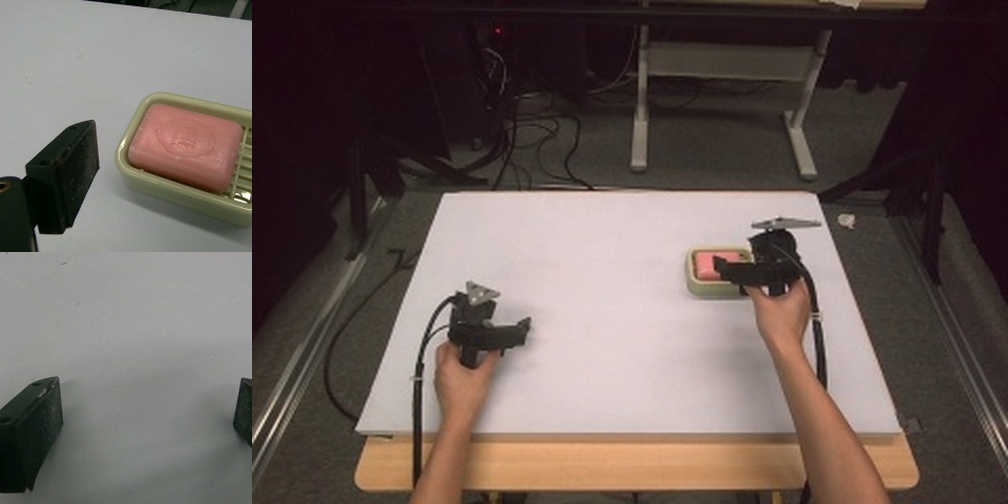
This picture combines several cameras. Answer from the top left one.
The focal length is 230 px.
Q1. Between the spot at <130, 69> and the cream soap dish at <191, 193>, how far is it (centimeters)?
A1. 17.6 cm

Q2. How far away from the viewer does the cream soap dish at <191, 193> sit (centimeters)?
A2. 15.4 cm

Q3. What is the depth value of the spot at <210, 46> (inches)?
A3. 10.7 in

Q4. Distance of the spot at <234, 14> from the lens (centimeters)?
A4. 116.4 cm

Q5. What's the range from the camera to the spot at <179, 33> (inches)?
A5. 11.7 in

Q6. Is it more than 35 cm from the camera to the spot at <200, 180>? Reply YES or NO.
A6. NO

